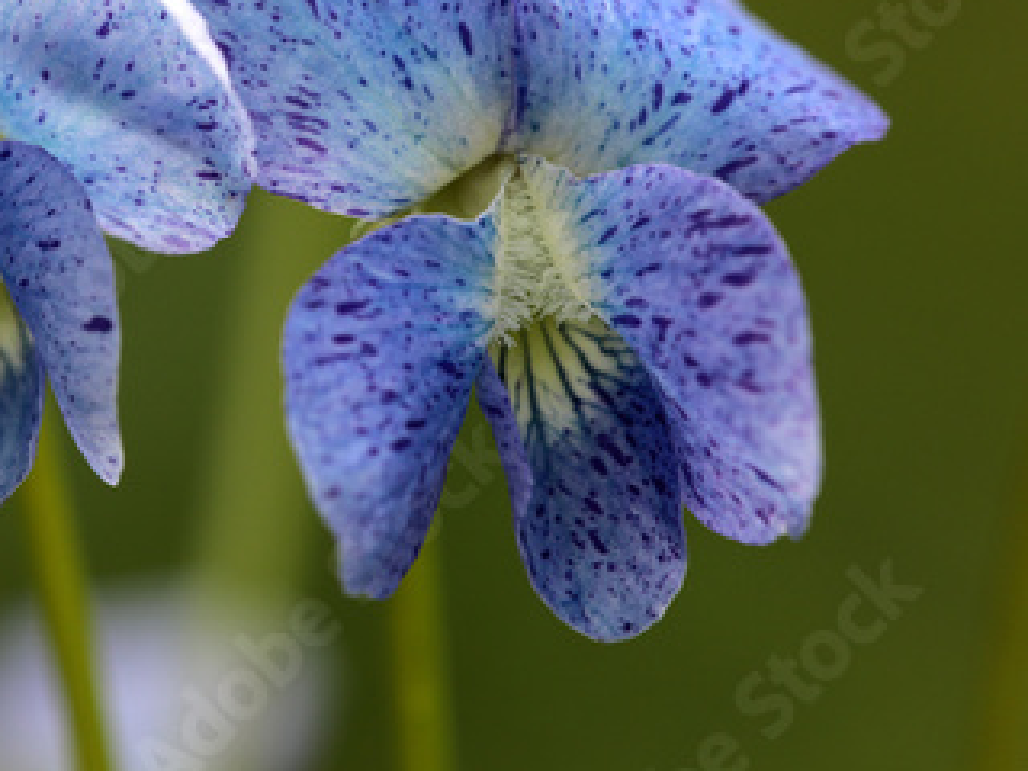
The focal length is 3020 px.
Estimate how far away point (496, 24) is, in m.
0.10
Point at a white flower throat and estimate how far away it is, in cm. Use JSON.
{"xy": [534, 255], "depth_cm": 10.0}
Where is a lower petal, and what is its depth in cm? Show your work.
Position in the image: (387, 383)
Edge pixels: (351, 592), (419, 216)
Span in pixels = sqrt((419 - 351)^2 + (592 - 216)^2) = 382 px
Actual span: about 1.2 cm
Depth = focal length * actual span / span in pixels = 3020 * 1.2 / 382 = 9.5 cm
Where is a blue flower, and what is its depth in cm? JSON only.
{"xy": [499, 194], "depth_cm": 10.1}
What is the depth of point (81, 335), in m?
0.10
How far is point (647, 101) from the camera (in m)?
0.10
